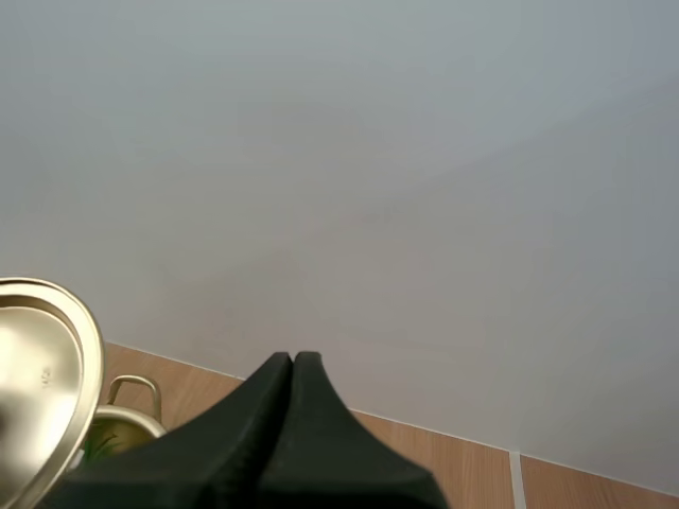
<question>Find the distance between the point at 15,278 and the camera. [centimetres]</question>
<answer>28.0 cm.</answer>
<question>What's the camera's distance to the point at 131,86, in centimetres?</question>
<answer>33.2 cm.</answer>
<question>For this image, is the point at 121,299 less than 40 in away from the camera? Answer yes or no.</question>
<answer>Yes.</answer>
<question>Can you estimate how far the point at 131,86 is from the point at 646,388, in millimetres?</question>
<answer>528 mm.</answer>
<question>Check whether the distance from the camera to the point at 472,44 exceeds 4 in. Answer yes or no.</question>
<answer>Yes.</answer>
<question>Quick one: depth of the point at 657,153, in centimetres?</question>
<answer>26.6 cm.</answer>
